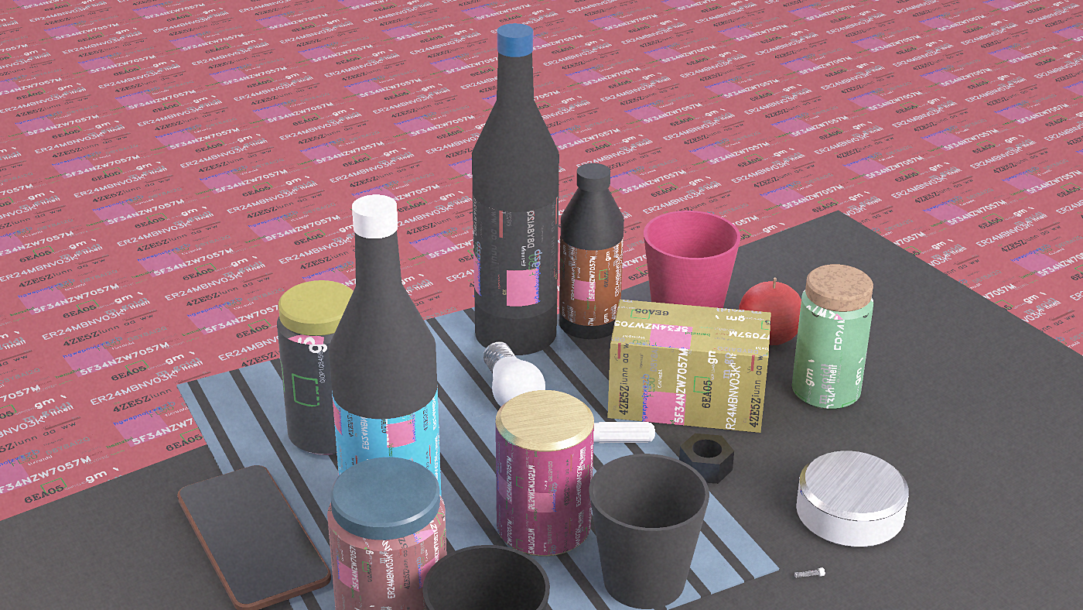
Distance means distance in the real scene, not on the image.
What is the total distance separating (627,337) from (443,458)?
184 millimetres

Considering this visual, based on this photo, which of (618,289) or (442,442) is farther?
(618,289)

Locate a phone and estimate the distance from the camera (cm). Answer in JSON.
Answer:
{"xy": [253, 538], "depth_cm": 123.4}

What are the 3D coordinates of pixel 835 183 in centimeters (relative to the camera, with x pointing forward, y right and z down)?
(363.4, 66.8, -27.7)

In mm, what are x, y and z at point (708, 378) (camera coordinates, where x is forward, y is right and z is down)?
(1340, 140, 61)

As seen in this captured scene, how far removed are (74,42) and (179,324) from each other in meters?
1.449

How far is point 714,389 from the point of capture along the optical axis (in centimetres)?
134.6

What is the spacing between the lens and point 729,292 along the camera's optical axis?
155.4cm

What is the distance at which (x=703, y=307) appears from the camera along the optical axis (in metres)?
1.382

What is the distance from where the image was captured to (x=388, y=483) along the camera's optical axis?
3.620 ft

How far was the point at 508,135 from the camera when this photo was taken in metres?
1.352

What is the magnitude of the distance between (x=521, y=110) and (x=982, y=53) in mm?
3164

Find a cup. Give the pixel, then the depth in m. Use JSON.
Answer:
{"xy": [647, 502], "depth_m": 1.212}

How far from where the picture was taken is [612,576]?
117.6 cm

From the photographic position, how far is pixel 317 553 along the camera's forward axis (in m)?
1.221

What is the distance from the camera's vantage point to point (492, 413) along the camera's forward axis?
4.540 ft

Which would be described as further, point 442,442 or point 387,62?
point 387,62

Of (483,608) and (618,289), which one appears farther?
(618,289)

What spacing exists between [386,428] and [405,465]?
0.032m
